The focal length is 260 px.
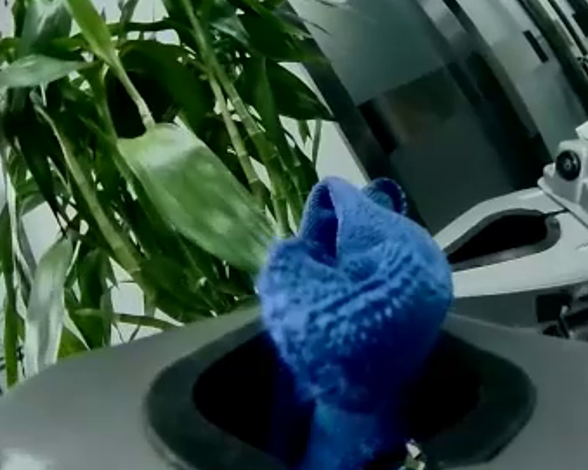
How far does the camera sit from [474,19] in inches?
30.49

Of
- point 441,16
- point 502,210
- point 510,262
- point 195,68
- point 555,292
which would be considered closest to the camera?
point 555,292

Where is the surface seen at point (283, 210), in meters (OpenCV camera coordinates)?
(-0.014, -0.031, 0.336)

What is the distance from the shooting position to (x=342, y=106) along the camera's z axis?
72.9 cm

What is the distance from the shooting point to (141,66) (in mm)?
255

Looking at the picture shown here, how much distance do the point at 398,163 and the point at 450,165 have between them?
0.22 metres

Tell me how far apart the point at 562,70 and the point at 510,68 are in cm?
53.3

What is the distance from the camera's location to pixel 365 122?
751 mm

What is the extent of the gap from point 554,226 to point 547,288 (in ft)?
0.15

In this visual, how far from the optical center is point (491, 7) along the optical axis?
0.77 metres

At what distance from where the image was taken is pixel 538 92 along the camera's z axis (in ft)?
2.68

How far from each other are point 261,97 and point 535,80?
1452 mm

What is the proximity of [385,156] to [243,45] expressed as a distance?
612mm

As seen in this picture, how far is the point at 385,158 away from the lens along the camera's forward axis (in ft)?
2.50

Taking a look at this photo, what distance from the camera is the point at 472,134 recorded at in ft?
2.70

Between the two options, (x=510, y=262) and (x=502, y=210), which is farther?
(x=502, y=210)

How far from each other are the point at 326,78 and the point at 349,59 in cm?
18.4

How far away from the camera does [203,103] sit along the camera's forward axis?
281 millimetres

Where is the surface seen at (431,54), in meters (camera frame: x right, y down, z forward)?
(0.547, -0.717, 0.795)

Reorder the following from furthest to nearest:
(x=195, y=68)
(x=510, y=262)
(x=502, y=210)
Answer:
(x=195, y=68)
(x=502, y=210)
(x=510, y=262)

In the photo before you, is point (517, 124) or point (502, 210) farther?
point (517, 124)

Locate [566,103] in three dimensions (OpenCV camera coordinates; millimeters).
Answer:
(1466, -639, 831)

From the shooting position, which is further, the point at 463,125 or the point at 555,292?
the point at 463,125
